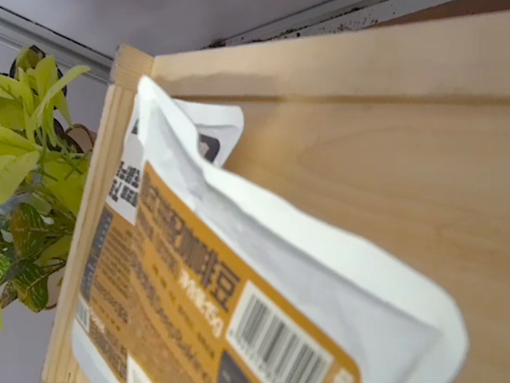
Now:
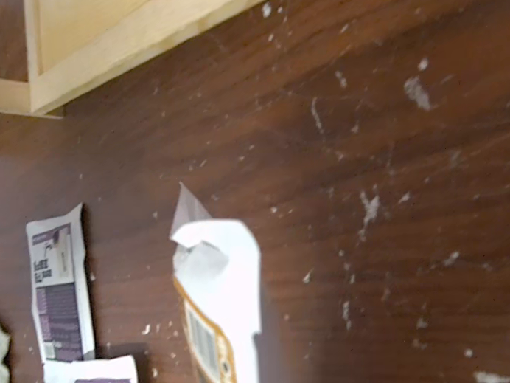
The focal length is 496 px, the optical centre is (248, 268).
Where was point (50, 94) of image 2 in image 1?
out of view
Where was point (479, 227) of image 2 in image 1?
out of view
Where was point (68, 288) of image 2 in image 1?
out of view
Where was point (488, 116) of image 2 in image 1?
out of view
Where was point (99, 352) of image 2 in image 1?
out of view
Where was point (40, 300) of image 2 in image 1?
out of view
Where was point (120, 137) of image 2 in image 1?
out of view
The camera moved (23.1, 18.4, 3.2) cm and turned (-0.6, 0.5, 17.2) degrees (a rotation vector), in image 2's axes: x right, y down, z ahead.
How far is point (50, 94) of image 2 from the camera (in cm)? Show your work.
Match in image 1: out of view, so can't triangulate
Estimated depth ≈ 31.6 cm
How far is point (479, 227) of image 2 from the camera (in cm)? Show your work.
Match in image 1: out of view, so can't triangulate
Estimated depth ≈ 14.0 cm
